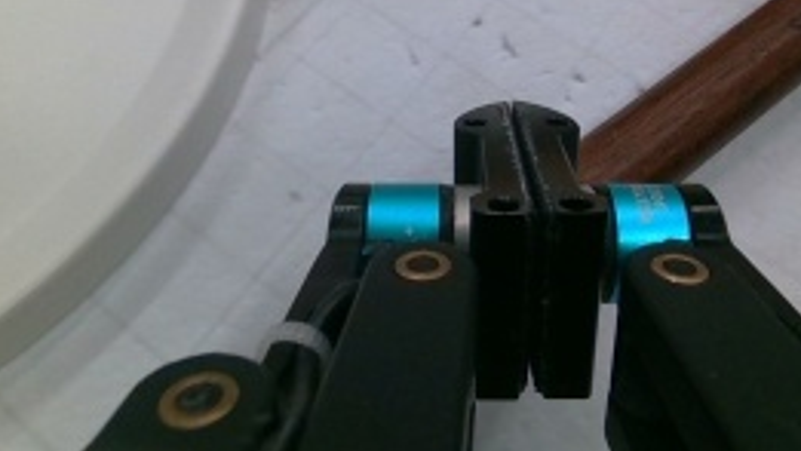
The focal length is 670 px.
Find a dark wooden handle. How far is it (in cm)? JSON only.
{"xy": [695, 108], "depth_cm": 12.2}
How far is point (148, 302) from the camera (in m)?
0.114
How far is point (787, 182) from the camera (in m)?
0.133
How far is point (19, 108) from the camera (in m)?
0.117
